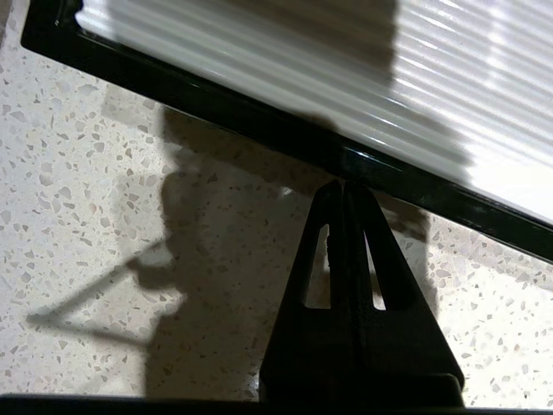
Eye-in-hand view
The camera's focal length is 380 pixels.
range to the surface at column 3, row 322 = 0.184 m
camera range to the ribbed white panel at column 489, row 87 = 0.087 m
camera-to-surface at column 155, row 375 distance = 0.184 m
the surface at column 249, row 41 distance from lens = 0.089 m
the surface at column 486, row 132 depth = 0.089 m
